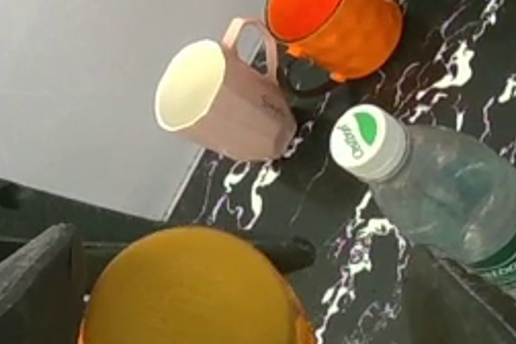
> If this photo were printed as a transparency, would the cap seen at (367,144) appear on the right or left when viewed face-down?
Left
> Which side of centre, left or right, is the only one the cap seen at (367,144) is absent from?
Left
